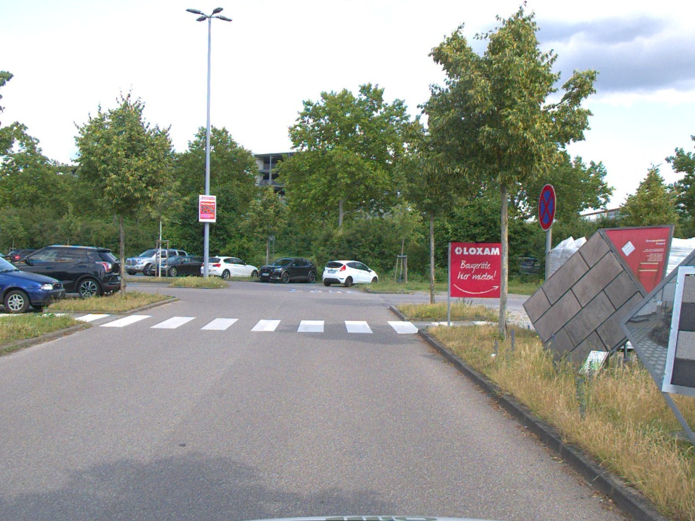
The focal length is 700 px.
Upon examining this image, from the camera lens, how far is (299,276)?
142 feet

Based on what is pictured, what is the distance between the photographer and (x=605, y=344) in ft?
24.4

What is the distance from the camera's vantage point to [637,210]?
3273 centimetres

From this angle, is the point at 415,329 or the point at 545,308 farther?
the point at 415,329

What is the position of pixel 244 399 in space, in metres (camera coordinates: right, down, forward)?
(-1.10, 1.41, 7.46)

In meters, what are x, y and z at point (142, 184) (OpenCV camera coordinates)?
(-5.44, -1.93, 18.60)

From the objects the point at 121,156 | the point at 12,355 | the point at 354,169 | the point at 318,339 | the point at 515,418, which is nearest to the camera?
the point at 515,418

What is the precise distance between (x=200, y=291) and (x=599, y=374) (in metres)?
21.5

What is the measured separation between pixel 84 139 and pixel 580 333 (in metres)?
15.6

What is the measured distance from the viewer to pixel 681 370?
16.9 feet

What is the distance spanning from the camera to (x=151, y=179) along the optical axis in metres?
19.2

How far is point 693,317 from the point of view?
5158 mm

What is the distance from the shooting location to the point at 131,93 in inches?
775

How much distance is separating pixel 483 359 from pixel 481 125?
3.87 metres

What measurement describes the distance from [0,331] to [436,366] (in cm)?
675

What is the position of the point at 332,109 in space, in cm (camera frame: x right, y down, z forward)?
(-124, -1184, 5761)

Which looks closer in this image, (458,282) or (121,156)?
(458,282)

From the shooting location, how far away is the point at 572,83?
38.0 ft

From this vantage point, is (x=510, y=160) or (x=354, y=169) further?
(x=354, y=169)

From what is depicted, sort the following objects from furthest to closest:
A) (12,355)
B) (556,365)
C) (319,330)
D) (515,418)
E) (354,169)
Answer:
(354,169)
(319,330)
(12,355)
(556,365)
(515,418)

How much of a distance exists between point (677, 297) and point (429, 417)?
246 centimetres

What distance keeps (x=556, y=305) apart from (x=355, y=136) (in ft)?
166

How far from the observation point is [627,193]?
33.5 m
